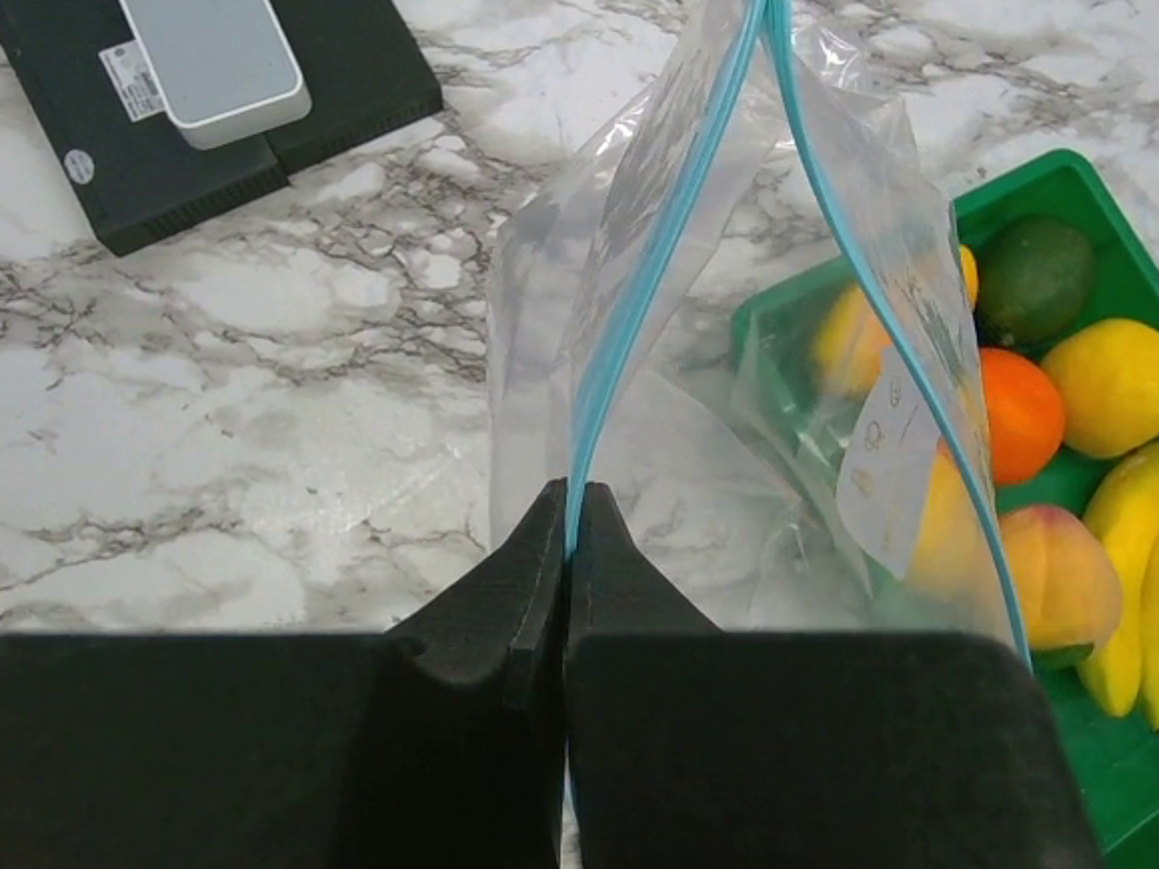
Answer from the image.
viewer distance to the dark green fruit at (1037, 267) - 43.3 cm
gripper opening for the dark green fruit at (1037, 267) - 6.1 cm
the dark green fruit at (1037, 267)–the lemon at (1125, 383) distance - 7.7 cm
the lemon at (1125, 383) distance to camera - 41.2 cm
